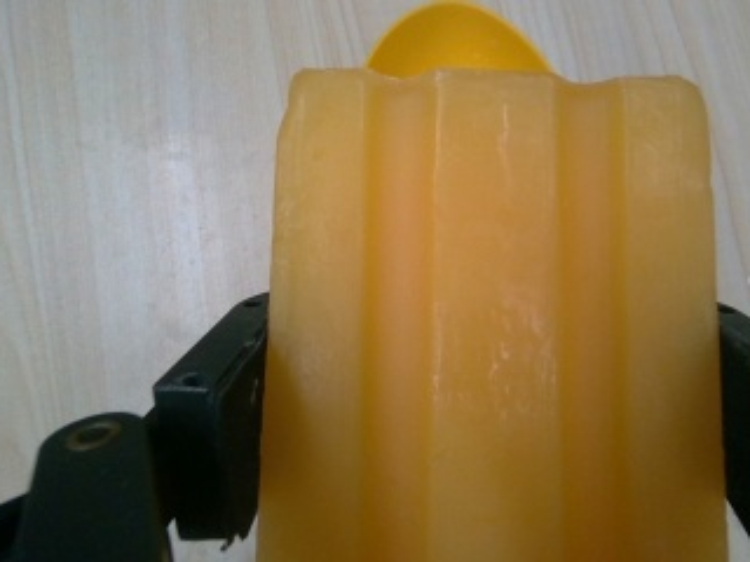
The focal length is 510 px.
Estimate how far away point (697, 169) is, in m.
0.077
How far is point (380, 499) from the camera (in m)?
0.073
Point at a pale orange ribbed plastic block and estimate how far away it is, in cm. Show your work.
Pixel: (491, 305)
Edge pixels: (270, 289), (713, 289)
Apparent size = 713 − 270 = 443 px
Physical size ≈ 6.7 cm
Depth = focal length × physical size / apparent size = 510 × 6.7 / 443 = 7.7 cm
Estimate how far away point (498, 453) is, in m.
0.071
